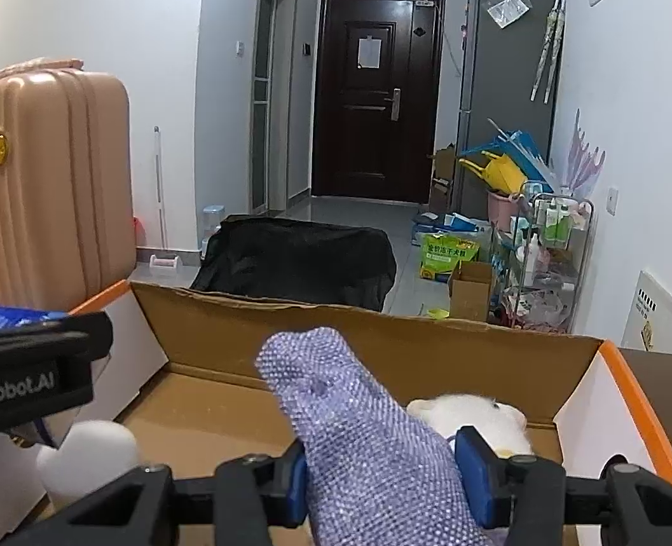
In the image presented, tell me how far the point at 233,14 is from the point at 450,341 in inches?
117.45

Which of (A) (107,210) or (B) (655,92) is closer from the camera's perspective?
(A) (107,210)

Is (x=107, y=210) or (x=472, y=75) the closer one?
(x=107, y=210)

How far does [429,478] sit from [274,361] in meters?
0.055

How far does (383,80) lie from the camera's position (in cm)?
415.6

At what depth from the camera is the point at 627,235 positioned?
1.276 meters

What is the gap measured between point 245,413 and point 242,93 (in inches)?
120.81

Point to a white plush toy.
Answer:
[472, 415]

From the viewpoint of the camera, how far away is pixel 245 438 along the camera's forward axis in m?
0.267

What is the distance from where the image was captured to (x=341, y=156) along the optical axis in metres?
4.492

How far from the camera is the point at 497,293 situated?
205.5 centimetres

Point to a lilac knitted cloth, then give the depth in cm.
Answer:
(383, 478), 10.2 cm

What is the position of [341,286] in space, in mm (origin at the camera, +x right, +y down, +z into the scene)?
(13, 31, 1118)

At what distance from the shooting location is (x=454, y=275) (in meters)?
2.013

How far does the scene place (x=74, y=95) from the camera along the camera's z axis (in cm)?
33.4

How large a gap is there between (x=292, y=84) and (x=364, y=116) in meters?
0.850

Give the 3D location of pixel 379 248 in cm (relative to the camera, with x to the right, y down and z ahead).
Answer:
(9.9, -5.7, 107.6)

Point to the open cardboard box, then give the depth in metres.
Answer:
[364,332], 0.283 metres

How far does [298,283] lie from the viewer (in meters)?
1.155
